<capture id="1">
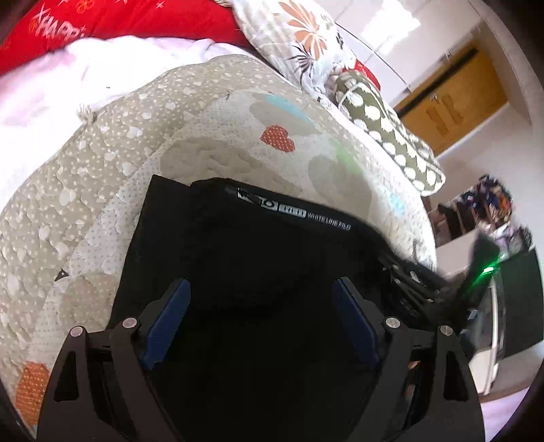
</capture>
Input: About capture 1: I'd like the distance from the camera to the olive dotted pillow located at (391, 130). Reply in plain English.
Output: The olive dotted pillow located at (391, 130) lies at roughly 40.4 cm from the camera.
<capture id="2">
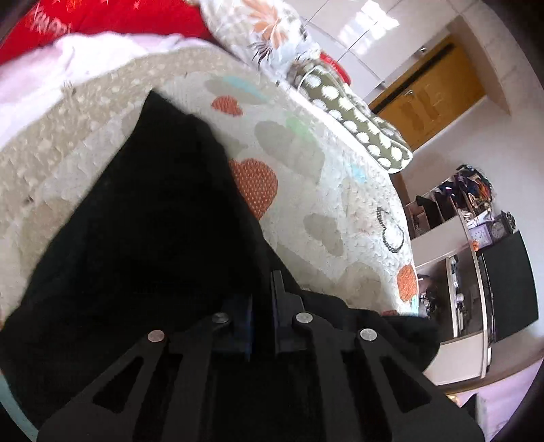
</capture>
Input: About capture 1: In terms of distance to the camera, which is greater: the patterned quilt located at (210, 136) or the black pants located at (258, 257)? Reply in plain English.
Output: Of the patterned quilt located at (210, 136) and the black pants located at (258, 257), the one with the larger depth is the patterned quilt.
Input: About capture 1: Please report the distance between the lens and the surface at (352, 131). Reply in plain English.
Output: Seen from the camera, the surface at (352, 131) lies at a depth of 41.0 cm.
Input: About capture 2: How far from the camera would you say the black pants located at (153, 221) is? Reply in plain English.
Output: The black pants located at (153, 221) sits 14.2 cm from the camera.
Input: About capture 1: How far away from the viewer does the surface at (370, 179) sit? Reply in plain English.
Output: The camera is separated from the surface at (370, 179) by 34.6 cm.
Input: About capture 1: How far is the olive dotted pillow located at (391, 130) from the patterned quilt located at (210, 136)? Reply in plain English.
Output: The segment joining the olive dotted pillow located at (391, 130) and the patterned quilt located at (210, 136) has a length of 44.0 cm.
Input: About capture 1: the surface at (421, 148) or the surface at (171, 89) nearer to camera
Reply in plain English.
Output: Looking at the surface at (421, 148) and the surface at (171, 89), the camera sits closer to the surface at (171, 89).
